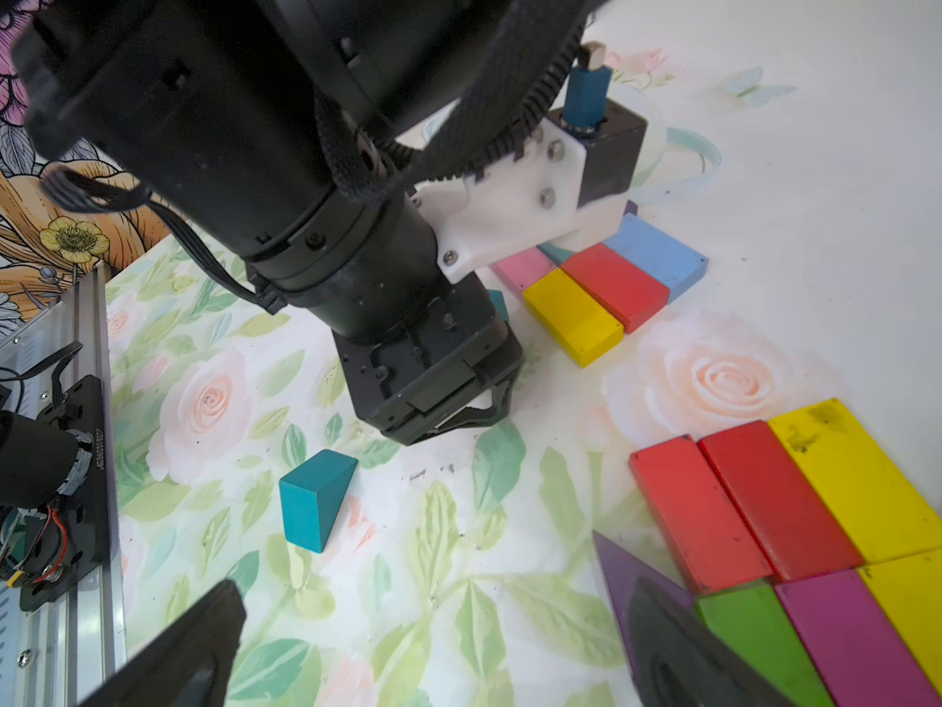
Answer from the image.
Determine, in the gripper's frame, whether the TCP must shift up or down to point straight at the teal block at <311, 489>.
down
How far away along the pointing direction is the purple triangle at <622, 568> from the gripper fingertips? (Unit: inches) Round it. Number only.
2
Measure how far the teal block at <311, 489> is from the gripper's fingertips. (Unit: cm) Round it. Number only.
15
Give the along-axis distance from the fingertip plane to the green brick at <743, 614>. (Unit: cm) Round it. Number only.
4
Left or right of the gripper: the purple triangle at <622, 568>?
right
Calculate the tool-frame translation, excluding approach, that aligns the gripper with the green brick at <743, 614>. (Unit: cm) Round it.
right: 12 and down: 6
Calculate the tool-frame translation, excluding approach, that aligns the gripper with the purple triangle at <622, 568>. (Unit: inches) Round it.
right: 3 and down: 2
